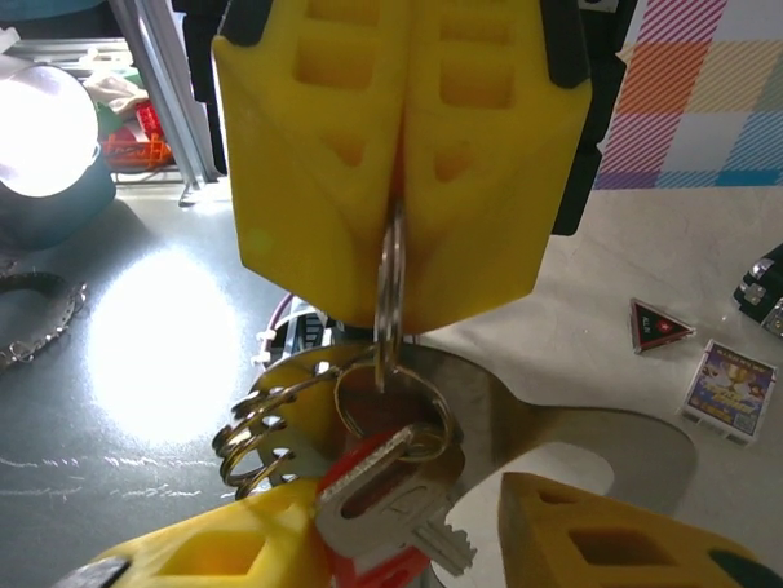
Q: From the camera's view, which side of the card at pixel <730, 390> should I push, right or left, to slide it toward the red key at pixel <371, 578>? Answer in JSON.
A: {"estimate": "right"}
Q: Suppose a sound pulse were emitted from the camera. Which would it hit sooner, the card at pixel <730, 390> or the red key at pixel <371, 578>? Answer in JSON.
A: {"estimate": "the red key"}
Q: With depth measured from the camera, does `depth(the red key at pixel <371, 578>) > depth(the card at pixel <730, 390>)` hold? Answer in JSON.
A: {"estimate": "no"}
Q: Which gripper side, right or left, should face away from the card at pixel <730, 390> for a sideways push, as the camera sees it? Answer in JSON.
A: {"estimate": "left"}
